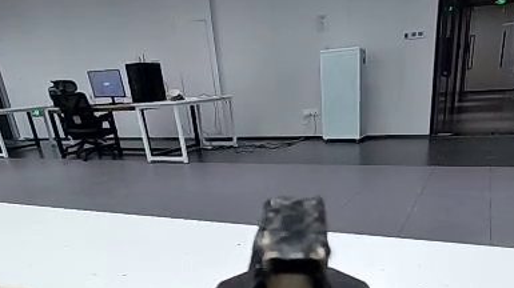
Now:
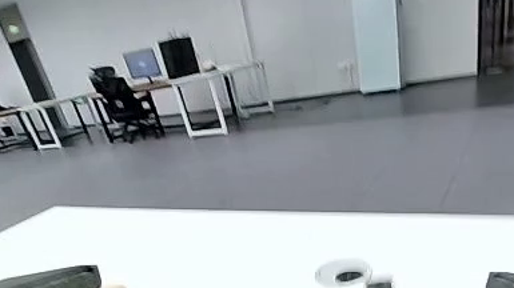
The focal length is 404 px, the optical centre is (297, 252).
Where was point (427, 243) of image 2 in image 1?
[365, 259]
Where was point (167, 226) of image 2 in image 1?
[78, 224]
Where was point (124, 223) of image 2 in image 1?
[29, 219]
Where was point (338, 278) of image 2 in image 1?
hidden
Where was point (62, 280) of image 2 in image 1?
on the gripper
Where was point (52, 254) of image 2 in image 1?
out of view
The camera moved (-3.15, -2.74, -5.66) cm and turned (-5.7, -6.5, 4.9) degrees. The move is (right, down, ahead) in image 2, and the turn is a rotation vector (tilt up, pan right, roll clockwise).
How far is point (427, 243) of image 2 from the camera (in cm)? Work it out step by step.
In image 1: (365, 259)
Lens distortion: small
With the camera's turn undone = (365, 259) rotated by (5.7, 6.5, -4.9) degrees = (412, 210)
Disparity in y = 210 - 243 = -33 px
Pixels from centre = 210 - 252 = -42 px
Depth = (focal length * move down - pixels from centre * move ahead) / disparity = (404 * (-2.74) - (-42) * (-5.66)) / (-33) = (-1106.96 - 237.72) / (-33) = -1344.68 / (-33) = 40.7 cm
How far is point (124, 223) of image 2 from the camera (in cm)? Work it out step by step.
In image 1: (29, 219)
Lens distortion: small
With the camera's turn undone = (29, 219) rotated by (5.7, 6.5, -4.9) degrees = (85, 202)
Disparity in x = 85 - 124 = -39 px
Pixels from centre = 85 - 297 = -212 px
Depth = (focal length * move right - pixels from centre * move ahead) / disparity = (404 * (-3.15) - (-212) * (-5.66)) / (-39) = (-1272.6 - 1199.92) / (-39) = -2472.52 / (-39) = 63.4 cm
